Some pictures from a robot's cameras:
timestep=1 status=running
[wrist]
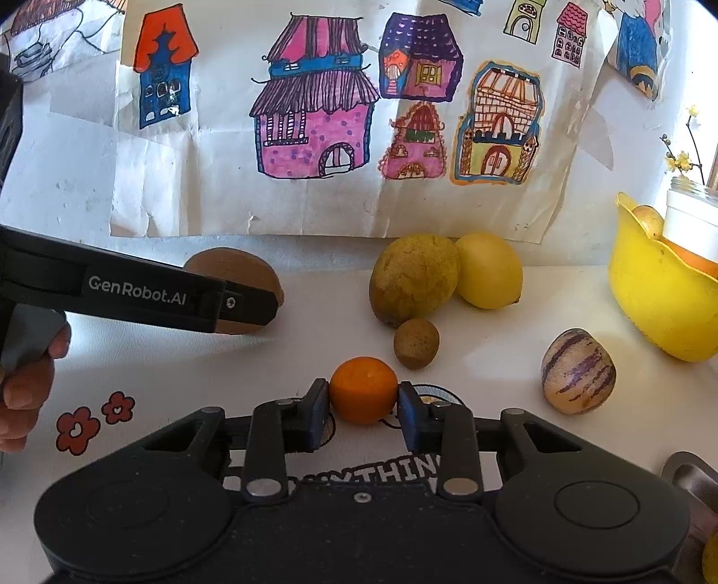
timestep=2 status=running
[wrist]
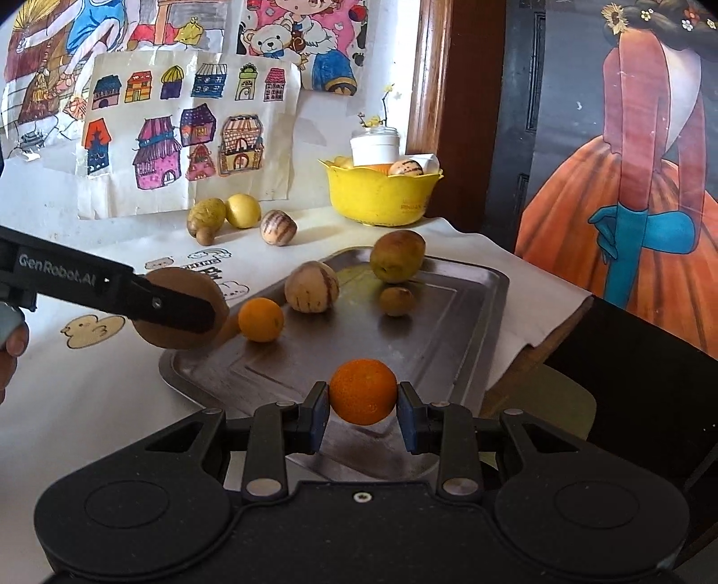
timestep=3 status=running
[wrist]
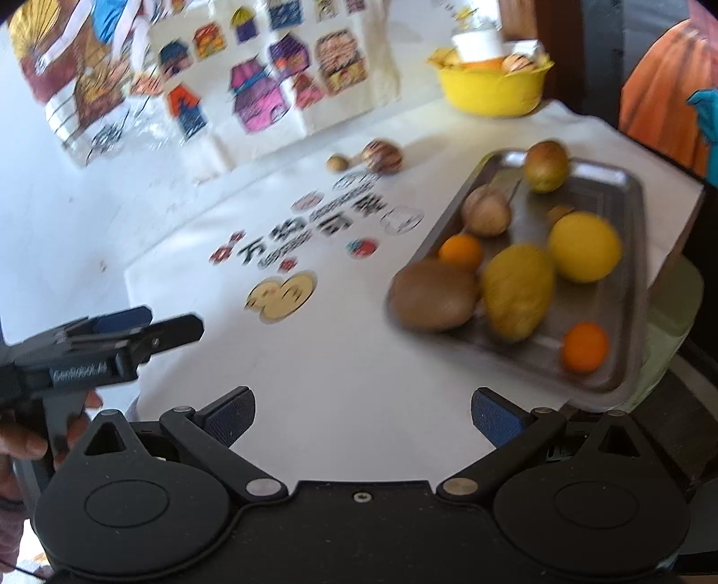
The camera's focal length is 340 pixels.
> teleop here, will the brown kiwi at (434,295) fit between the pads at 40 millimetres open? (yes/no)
No.
